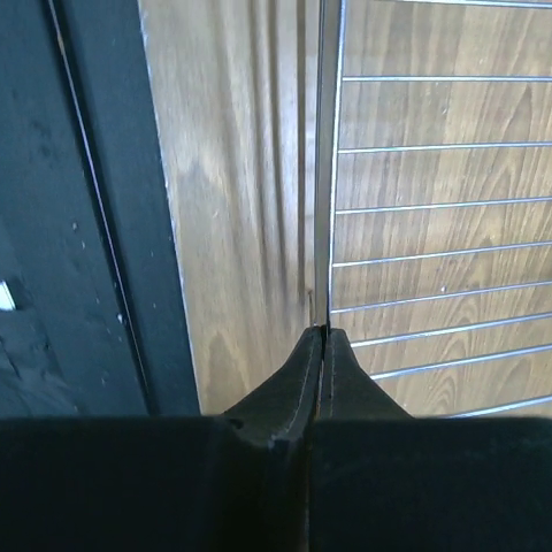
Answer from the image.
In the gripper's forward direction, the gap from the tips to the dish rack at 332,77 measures 11.4 cm.
